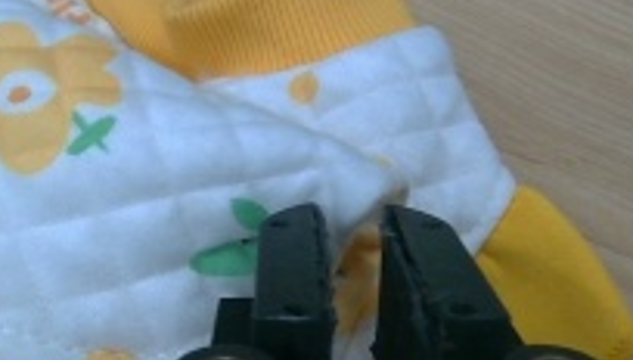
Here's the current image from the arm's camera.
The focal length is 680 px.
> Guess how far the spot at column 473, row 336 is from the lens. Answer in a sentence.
Relative to the camera, the spot at column 473, row 336 sits at a depth of 2.8 inches.
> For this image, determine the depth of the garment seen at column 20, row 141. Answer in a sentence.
The garment seen at column 20, row 141 lies at roughly 3.3 inches from the camera.
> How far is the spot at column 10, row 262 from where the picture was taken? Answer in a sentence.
The z-distance from the camera to the spot at column 10, row 262 is 3.2 inches.
